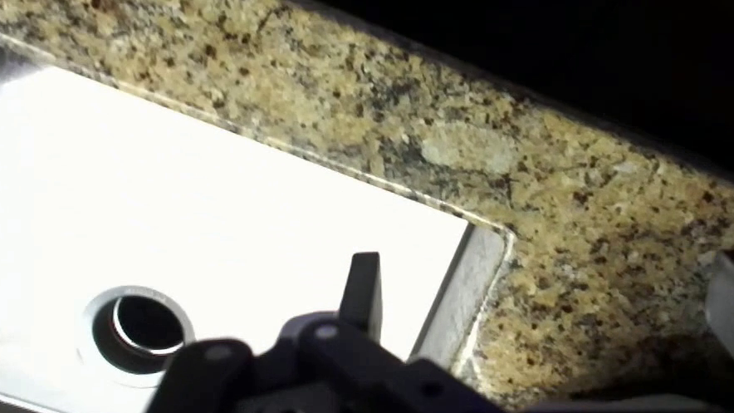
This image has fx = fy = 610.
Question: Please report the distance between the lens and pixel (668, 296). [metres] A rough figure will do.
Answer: It's roughly 0.41 m from the lens.

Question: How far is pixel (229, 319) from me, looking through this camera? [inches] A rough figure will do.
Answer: About 24 in from the camera.

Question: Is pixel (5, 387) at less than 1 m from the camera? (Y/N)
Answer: Y

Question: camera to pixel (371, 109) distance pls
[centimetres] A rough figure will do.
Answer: Close to 40 cm.

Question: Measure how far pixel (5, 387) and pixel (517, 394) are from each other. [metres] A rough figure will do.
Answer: Around 0.53 m, point to point.

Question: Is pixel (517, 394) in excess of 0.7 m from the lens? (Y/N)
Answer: N

